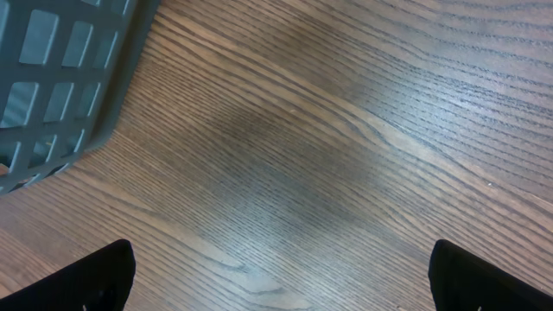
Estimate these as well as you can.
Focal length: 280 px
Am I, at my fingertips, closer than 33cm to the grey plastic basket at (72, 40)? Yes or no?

yes

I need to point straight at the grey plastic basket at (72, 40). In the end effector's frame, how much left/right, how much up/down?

left 11.9cm, up 6.2cm

